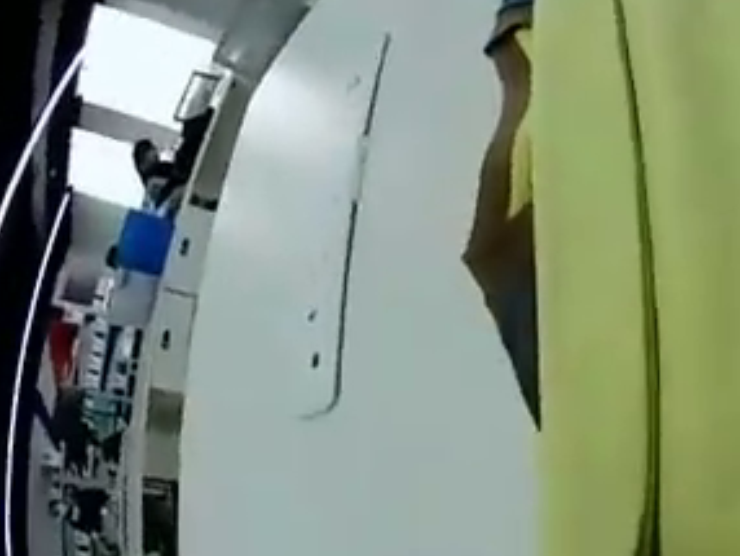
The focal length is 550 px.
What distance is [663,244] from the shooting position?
4.53 inches

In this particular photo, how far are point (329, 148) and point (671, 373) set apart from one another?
368mm

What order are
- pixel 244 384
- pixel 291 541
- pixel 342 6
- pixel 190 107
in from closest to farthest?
pixel 291 541 → pixel 244 384 → pixel 342 6 → pixel 190 107

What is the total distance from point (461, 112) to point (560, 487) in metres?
0.19

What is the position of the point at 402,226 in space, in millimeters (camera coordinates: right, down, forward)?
(16, -26, 276)

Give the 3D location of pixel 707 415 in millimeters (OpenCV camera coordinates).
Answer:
(69, 28, 95)

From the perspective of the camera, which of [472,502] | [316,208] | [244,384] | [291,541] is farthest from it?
[244,384]

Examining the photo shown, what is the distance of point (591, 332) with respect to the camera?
0.12m

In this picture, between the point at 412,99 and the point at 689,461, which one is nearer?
the point at 689,461

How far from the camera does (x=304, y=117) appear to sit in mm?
563

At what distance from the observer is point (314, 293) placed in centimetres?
36.2

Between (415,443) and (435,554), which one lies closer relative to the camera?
(435,554)

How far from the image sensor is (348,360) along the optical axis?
290mm

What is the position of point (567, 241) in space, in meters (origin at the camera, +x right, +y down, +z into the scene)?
(0.053, -0.011, 0.141)

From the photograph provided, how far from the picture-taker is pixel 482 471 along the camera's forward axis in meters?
0.17

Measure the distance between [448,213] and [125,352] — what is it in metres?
5.71

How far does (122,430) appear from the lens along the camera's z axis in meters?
5.02

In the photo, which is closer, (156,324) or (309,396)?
(309,396)

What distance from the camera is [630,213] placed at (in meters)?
0.13

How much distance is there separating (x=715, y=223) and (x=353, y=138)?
31.0cm

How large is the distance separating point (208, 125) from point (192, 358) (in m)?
2.14

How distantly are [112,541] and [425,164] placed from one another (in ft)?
16.88

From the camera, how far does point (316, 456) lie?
0.30m
